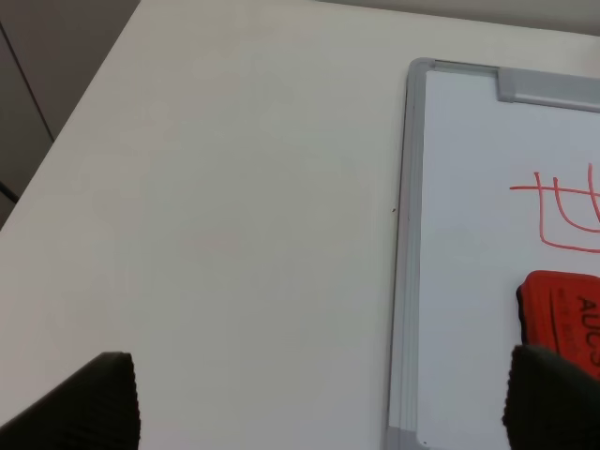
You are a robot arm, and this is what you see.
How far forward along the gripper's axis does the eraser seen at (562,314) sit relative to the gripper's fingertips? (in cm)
22.0 cm.
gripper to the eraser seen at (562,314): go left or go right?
Right.
